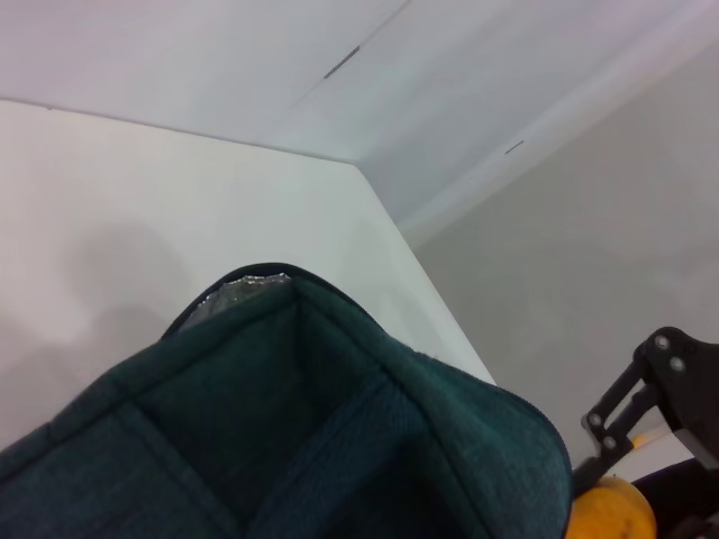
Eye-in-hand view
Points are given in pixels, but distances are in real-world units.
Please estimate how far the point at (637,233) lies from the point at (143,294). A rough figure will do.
108 cm
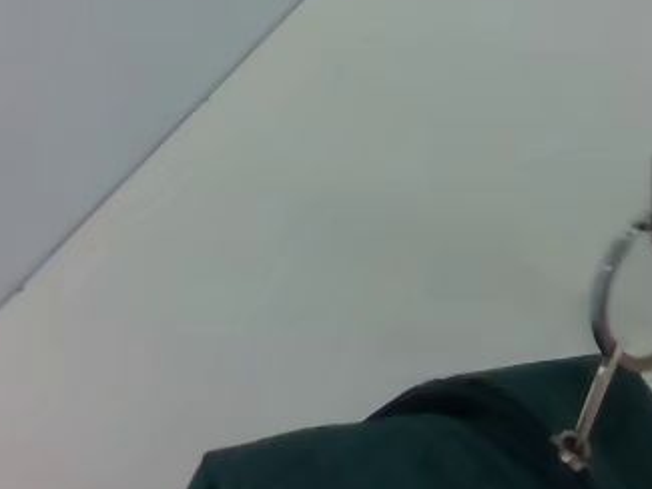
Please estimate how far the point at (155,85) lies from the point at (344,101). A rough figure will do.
8 cm
